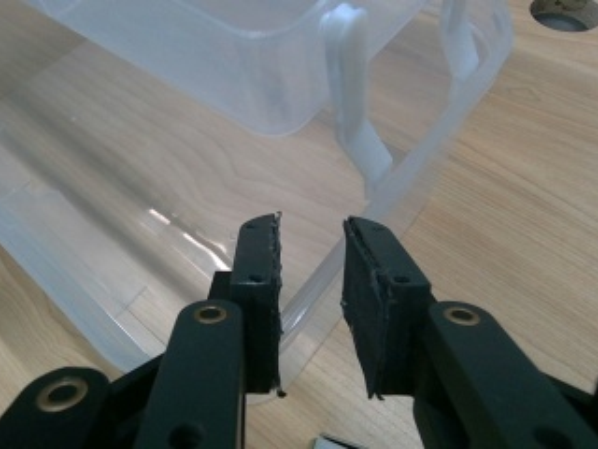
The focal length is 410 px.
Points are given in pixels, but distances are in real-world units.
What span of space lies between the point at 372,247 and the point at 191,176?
7.45 inches

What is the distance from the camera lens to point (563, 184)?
0.785ft

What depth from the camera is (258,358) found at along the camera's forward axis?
3.08 inches

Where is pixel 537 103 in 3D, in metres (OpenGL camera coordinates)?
(0.154, 0.078, -0.272)

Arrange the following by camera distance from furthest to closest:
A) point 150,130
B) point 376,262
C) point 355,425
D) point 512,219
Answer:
point 150,130, point 512,219, point 355,425, point 376,262

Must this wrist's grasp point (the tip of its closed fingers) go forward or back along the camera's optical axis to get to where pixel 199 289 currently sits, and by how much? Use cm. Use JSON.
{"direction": "forward", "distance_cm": 10.2}

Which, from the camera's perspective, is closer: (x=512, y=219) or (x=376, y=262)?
(x=376, y=262)

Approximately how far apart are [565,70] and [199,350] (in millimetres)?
323

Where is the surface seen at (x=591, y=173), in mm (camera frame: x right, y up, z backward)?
(168, 30, -242)

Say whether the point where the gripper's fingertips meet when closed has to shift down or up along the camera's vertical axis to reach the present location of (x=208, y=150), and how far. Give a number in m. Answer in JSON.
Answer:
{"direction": "up", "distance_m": 0.057}

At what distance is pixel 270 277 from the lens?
7.7 centimetres

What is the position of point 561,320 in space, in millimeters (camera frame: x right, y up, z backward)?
(125, -46, -200)

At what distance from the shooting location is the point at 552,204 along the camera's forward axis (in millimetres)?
232

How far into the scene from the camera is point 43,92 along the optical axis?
304 mm

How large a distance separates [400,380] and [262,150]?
0.20 m

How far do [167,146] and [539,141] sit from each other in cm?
23.6

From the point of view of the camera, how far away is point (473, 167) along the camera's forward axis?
0.25 metres

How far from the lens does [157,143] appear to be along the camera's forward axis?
0.887 feet

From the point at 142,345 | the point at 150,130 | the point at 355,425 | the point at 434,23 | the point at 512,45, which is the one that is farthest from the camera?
the point at 434,23

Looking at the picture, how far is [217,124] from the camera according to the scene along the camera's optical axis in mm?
276

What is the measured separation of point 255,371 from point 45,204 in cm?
23.3

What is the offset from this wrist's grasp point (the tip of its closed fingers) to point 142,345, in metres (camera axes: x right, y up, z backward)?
(-0.081, -0.053, -0.088)

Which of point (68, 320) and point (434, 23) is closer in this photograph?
point (68, 320)

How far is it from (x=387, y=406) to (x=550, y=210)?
141mm

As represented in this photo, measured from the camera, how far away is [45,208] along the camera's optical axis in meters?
0.25

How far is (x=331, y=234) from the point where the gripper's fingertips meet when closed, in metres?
0.12

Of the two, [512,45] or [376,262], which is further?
[512,45]
